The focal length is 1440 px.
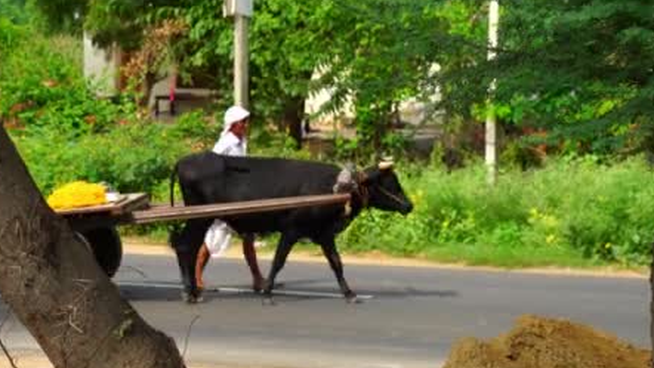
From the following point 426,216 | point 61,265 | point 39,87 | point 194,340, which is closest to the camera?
point 61,265

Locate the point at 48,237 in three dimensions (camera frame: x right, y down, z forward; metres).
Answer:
(-1.04, 0.20, 5.35)

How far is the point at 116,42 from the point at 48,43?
6.57 m

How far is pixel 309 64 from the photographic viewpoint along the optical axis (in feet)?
77.9

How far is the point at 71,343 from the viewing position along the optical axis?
526 centimetres

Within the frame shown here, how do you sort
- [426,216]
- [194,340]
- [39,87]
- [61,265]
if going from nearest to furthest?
[61,265]
[194,340]
[426,216]
[39,87]

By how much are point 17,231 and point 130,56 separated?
2645cm

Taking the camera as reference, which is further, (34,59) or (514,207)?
(34,59)

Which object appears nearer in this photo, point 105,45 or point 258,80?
point 258,80

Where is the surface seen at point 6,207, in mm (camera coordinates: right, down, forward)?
(-1184, 87, 5307)

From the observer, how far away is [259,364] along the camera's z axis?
412 inches

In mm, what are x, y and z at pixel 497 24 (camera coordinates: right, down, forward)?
(713, -667, 6068)

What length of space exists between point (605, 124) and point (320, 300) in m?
8.25

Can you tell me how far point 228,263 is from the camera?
54.6ft

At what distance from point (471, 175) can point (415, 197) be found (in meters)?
1.38

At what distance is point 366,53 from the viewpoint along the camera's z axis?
7993 millimetres

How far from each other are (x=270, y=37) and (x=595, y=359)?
60.4 feet

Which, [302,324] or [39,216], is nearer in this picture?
[39,216]

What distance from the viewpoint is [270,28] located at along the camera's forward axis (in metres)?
24.6

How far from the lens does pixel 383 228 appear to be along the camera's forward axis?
1858 centimetres

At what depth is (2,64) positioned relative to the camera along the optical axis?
111 ft

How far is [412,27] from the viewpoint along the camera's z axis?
6206mm

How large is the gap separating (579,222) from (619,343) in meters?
10.2
